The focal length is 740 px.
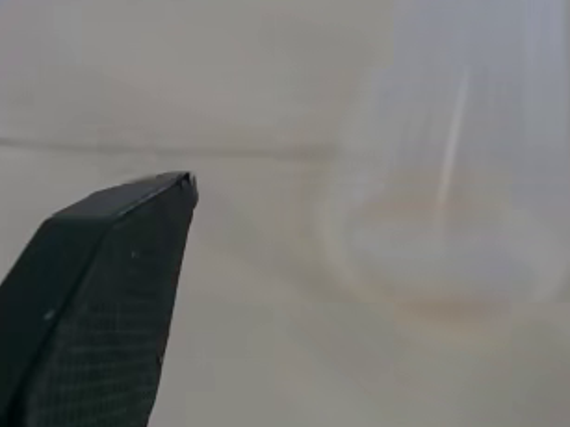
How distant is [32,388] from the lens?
0.062 metres

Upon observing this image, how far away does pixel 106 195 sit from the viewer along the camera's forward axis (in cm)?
8.8

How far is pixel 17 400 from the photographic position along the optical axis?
6.0cm

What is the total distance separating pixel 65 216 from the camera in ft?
0.257

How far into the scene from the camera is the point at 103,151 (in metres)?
0.316

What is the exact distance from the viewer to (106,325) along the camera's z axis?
7.4 centimetres

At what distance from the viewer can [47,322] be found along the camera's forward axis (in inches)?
2.57

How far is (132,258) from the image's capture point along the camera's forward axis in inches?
3.17
